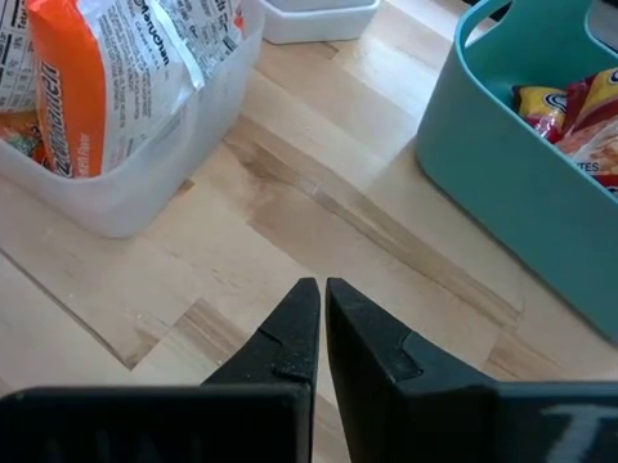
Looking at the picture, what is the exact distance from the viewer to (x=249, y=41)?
19.5cm

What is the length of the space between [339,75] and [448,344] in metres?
0.179

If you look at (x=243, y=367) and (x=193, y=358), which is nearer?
(x=243, y=367)

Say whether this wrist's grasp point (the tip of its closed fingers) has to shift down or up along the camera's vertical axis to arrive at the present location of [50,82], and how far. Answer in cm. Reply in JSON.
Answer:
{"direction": "up", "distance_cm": 5.8}

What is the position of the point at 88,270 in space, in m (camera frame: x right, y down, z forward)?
(-0.104, 0.019, 0.193)

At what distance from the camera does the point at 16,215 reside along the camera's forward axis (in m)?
0.198

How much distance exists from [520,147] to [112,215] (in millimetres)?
176

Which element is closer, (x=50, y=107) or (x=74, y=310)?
(x=50, y=107)

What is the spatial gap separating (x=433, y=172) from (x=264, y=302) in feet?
0.398

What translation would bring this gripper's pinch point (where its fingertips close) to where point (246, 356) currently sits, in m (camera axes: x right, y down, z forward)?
(-0.015, 0.002, -0.044)

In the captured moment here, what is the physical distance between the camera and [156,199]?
195mm

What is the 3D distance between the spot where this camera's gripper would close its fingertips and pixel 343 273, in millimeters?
110

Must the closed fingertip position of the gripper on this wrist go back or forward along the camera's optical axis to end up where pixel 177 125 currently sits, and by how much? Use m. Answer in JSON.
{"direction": "forward", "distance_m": 0.055}

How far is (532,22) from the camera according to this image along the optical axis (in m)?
0.258

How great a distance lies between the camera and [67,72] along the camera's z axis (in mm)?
105

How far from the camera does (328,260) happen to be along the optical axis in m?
0.220

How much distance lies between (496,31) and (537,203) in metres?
0.115

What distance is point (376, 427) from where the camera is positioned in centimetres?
6.8

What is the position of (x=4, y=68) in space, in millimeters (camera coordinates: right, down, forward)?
(-105, -56, 140)

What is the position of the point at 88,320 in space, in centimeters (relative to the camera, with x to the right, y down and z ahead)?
(-9.9, 4.0, 18.4)

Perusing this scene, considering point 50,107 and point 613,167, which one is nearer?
point 50,107

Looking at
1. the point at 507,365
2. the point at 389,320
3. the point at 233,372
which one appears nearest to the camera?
the point at 233,372

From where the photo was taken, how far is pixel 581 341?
0.747 ft

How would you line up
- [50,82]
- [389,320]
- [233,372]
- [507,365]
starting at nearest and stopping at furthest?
[233,372]
[389,320]
[50,82]
[507,365]

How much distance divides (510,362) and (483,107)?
0.125 m

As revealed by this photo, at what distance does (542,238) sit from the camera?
0.210 metres

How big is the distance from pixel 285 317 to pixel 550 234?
0.171m
